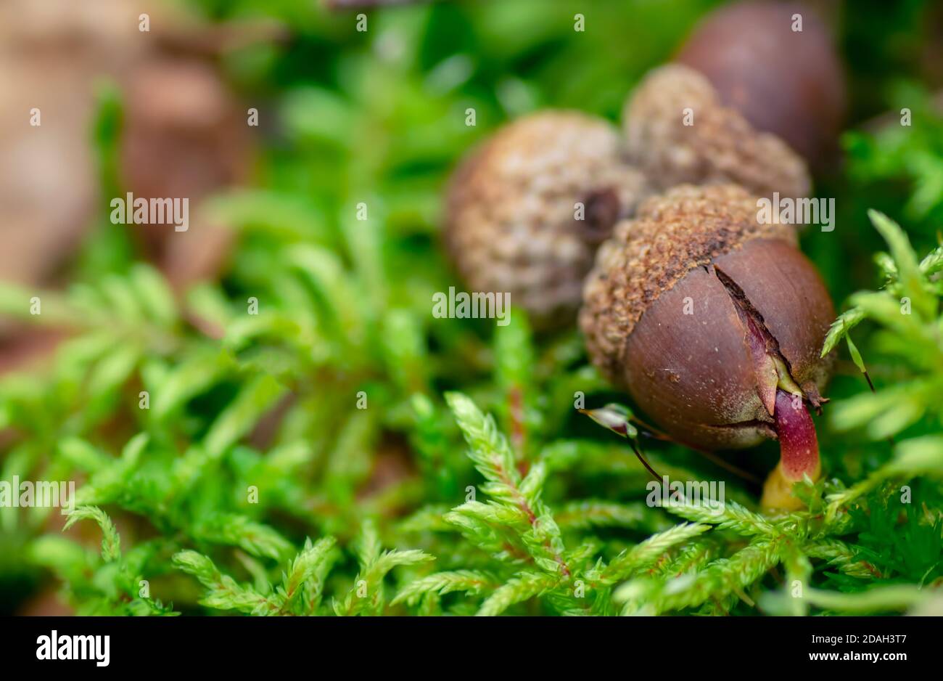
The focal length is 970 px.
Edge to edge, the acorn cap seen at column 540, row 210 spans two centimetres.
